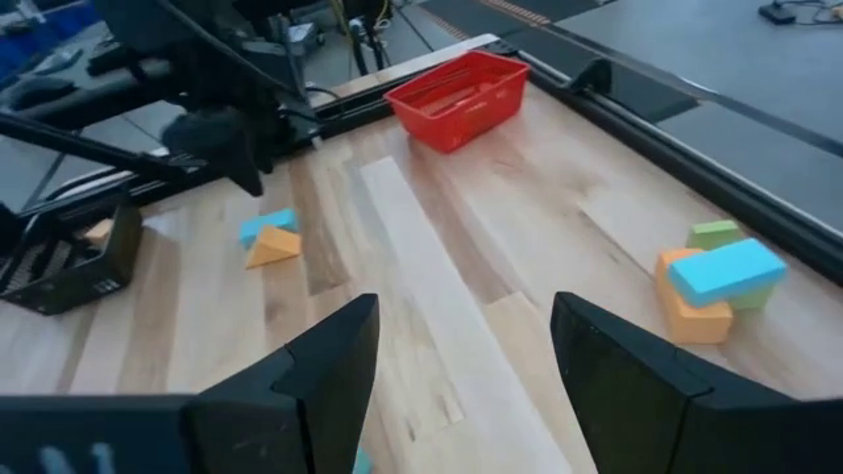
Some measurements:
Distance (the cyan cube at column 735, row 269, the red bin at column 481, row 77)	42.0 cm.
the orange block at column 277, row 245 overall length	4.9 cm.
depth to the cyan cube at column 735, row 269	27.0 cm.
the cyan cube at column 735, row 269 physical width	3.3 cm.
measured distance the orange block at column 277, row 245 to the green block at column 715, row 235	38.4 cm.
